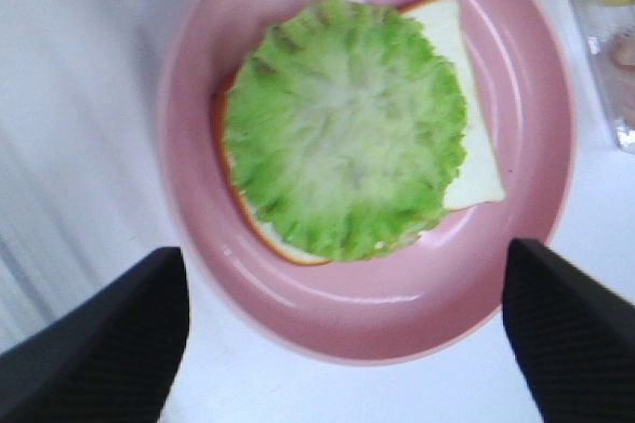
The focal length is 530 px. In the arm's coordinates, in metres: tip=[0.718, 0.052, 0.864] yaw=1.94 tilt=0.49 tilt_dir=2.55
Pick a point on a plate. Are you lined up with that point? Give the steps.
Plate: pixel (399, 306)
Spot straight below the gripper: (229, 191)
Gap right in the image ≈ 0.091 m
Gap up in the image ≈ -0.067 m
Image right, in the arm's axes = (cos(yaw), sin(yaw)) = (cos(1.94), sin(1.94)) = (-0.361, 0.933)
Image up, in the arm's axes = (-sin(yaw), cos(yaw)) = (-0.933, -0.361)
Move = gap right × image right + gap up × image up = 0.091 × (-0.361, 0.933) + (-0.067) × (-0.933, -0.361) = (0.030, 0.109) m
New position = tip + move = (0.718, 0.052) + (0.030, 0.109) = (0.748, 0.161) m
Length of the move = √(0.030² + 0.109²) = 0.113 m
Lined up (within 0.02 m)? 0.113 ≥ 0.02, so no
